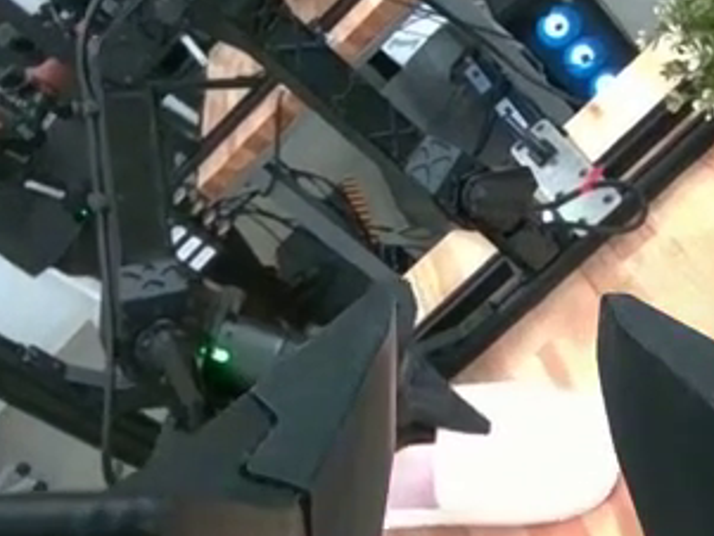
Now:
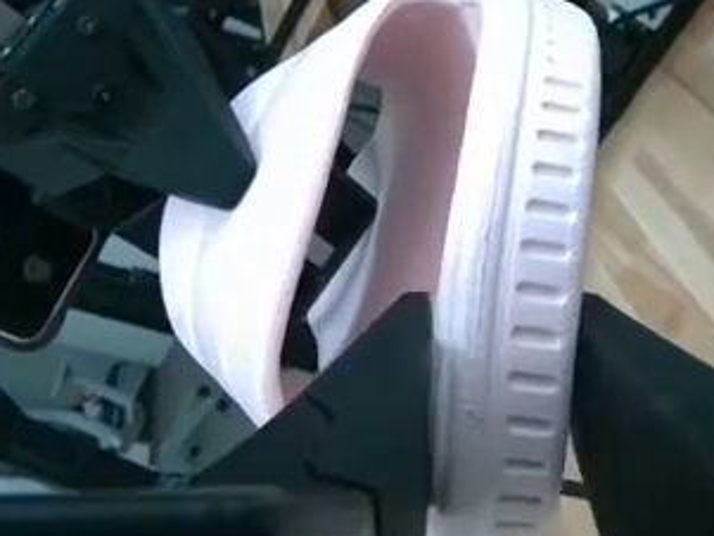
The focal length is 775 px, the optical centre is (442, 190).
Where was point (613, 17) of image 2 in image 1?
[548, 220]
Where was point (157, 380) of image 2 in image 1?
out of view
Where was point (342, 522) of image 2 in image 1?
on the gripper
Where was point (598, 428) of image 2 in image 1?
on the gripper
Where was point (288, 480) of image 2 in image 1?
on the gripper
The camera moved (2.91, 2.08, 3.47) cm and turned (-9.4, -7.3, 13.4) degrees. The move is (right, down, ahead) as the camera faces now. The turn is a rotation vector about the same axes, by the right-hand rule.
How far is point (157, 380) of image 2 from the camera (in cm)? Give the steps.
In image 1: out of view, so can't triangulate
Depth ≈ 400.7 cm
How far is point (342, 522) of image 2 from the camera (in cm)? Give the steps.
In image 1: it moves with the camera, so can't triangulate
Depth ≈ 4.0 cm
